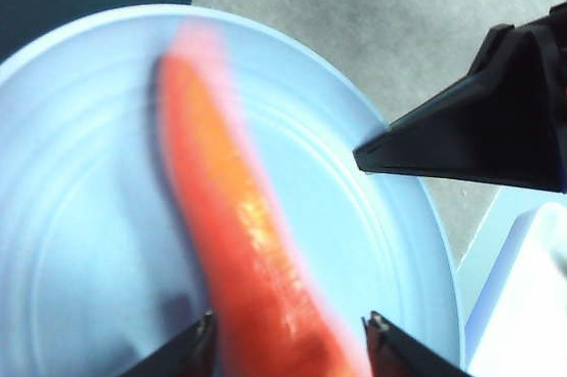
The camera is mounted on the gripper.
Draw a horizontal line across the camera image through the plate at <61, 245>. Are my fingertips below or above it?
Below.

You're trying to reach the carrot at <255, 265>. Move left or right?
Left.

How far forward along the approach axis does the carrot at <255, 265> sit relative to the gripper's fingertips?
Approximately 45 millimetres.

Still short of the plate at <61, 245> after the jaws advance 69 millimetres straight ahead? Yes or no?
No.

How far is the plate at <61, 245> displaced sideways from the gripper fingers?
79 millimetres left.

